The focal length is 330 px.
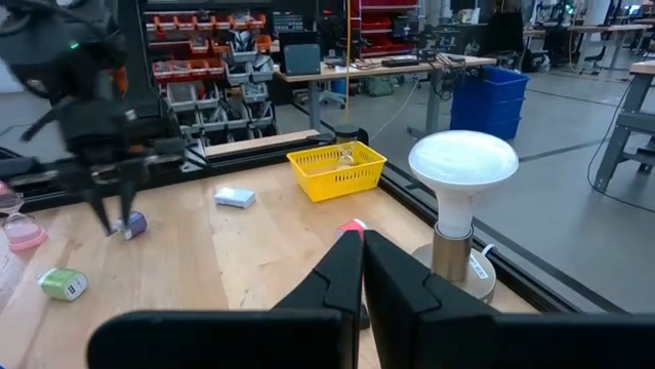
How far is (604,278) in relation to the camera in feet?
4.835

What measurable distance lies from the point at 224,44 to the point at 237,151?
1.549 m

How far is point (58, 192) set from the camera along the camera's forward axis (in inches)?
23.23

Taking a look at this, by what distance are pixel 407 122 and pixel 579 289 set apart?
7.657ft

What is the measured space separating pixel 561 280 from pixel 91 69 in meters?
1.801

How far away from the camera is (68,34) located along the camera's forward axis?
1.058 feet

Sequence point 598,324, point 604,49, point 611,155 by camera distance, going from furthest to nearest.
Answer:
point 604,49, point 611,155, point 598,324

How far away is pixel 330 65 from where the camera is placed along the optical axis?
238.8cm

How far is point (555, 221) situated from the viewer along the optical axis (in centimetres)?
188.3

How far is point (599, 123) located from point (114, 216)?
427.1cm

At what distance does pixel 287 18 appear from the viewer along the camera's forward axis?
3988 mm

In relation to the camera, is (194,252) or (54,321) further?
(194,252)

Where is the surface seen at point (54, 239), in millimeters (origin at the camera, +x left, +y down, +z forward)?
(413, 83, 497)

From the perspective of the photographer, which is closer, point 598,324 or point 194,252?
point 598,324

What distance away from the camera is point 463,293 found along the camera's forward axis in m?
0.064

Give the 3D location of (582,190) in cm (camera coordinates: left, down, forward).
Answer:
(-170.7, 3.9, 218.7)

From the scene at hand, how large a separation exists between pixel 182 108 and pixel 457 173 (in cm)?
216.0

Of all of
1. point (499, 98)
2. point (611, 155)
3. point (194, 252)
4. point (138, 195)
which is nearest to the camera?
point (194, 252)

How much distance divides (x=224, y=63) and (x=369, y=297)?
220.1 centimetres

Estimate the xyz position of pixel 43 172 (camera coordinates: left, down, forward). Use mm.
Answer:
(300, -12, 347)

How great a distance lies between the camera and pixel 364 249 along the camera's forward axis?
90 millimetres

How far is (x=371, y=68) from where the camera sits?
2424mm

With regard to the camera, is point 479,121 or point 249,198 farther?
point 479,121
